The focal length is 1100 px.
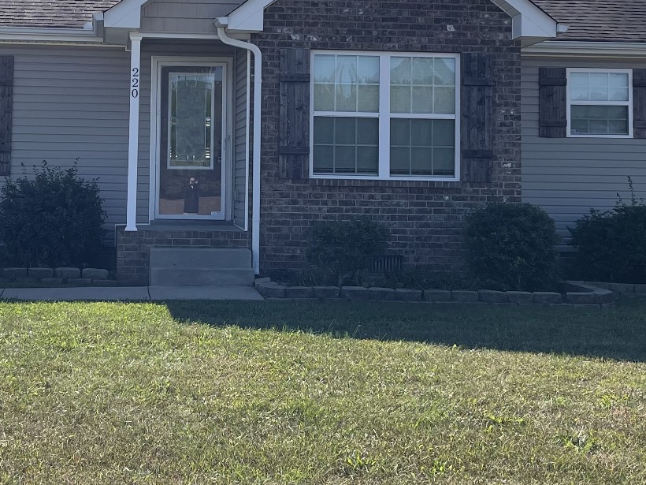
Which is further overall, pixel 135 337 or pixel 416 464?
pixel 135 337

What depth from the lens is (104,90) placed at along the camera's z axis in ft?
48.1

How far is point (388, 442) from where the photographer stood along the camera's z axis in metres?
5.92

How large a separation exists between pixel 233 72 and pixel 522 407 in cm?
848

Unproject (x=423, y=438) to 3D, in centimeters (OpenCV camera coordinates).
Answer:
(51, 101, 601)

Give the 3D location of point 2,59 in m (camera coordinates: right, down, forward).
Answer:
(-4.28, -2.43, 14.27)

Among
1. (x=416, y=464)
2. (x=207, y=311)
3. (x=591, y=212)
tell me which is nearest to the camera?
(x=416, y=464)

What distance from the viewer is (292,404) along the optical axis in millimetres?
6650

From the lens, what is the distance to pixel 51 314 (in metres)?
10.1

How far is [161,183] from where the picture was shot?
14897mm

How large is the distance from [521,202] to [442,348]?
17.5 feet

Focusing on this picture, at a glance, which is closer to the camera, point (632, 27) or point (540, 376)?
point (540, 376)

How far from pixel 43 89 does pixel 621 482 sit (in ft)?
35.5

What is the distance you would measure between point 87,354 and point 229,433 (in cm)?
246

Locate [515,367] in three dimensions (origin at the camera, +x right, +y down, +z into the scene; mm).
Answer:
(1351, 860, 8195)

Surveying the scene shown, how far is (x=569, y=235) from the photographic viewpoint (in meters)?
15.4

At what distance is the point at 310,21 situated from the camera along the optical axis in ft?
42.1

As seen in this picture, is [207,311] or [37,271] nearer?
[207,311]

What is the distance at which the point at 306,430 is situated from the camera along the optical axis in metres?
6.10

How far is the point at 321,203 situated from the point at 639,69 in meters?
5.64

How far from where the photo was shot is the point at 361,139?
13185 millimetres

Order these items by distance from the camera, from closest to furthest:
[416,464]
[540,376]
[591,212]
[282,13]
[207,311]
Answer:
[416,464] < [540,376] < [207,311] < [282,13] < [591,212]

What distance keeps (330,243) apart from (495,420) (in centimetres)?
639
